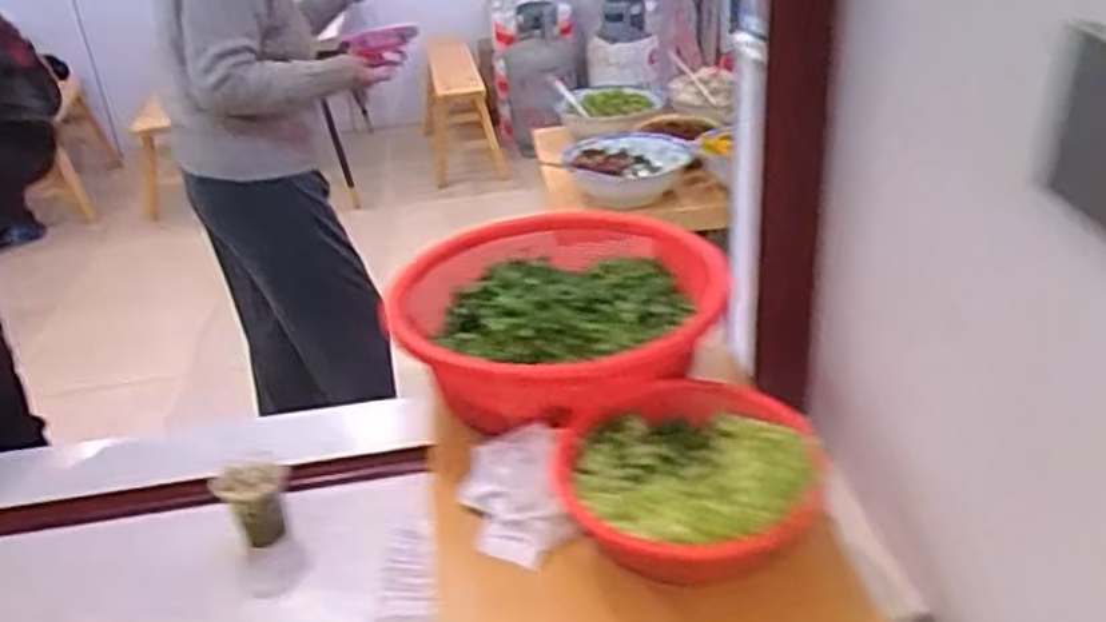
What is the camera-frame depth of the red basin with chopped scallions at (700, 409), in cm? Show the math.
Edge pixels: (550, 470), (824, 470)
Actual size parallel to the image plane ≈ 22.3 cm
Size in the image = 824 - 550 = 274 px
Focal length ≈ 930 px
Distance = focal length × actual size / size in the image = 930 × 22.3 / 274 = 75.7 cm
